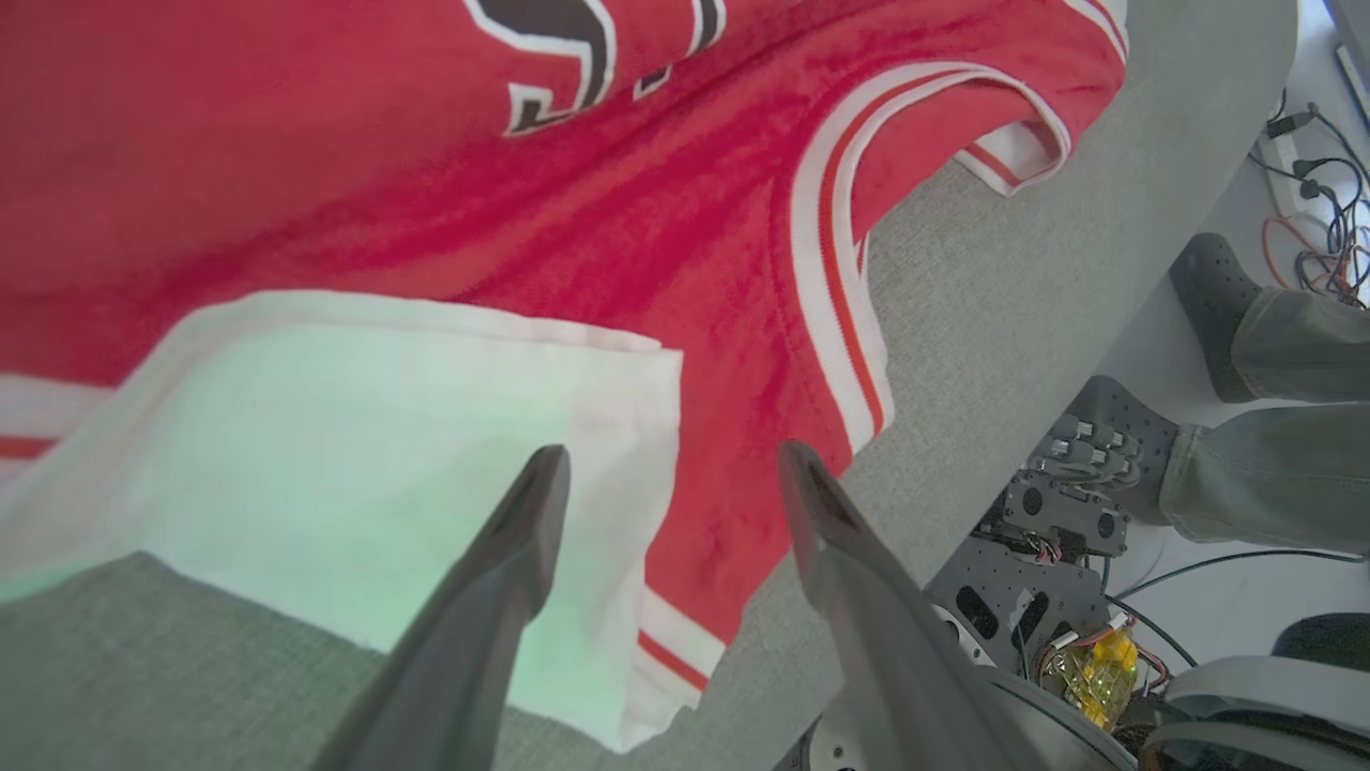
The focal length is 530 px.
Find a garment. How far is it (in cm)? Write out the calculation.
Pixel: (302, 453)
Edge pixels: (331, 632), (412, 300)
Span in pixels = sqrt((412 - 331)^2 + (632 - 300)^2) = 342 px
True span ≈ 8.0 cm
Depth = focal length * true span / span in pixels = 530 * 8.0 / 342 = 12.4 cm
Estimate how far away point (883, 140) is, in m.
0.17
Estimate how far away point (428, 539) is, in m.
0.12
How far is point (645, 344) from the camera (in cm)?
14.6
